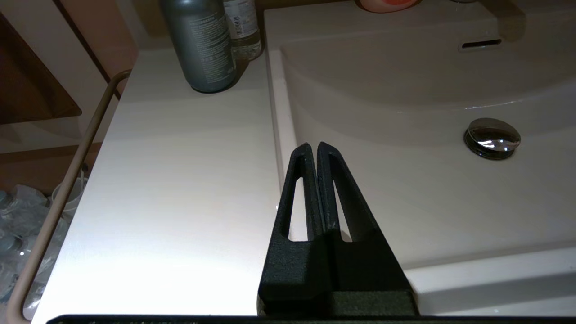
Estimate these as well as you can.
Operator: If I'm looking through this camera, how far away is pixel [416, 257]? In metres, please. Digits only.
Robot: 0.323
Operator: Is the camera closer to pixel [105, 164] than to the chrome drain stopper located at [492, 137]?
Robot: yes
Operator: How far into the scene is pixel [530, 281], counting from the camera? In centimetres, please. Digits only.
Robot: 20.5
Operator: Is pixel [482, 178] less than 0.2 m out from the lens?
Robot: no
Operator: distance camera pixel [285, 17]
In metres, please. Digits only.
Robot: 0.453
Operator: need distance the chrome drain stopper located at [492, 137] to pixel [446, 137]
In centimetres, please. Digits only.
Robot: 5.9
